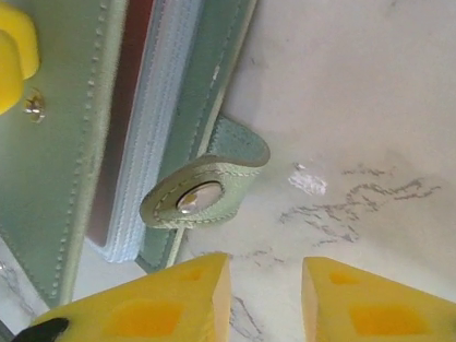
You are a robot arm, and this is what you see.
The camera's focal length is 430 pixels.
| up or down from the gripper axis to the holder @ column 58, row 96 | Up |
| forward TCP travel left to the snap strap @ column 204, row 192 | 1.6 cm |
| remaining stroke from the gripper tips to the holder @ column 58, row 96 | 2.7 cm |
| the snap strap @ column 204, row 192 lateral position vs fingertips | Left by 1.5 cm |
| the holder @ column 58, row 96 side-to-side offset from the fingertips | Left by 5.2 cm |
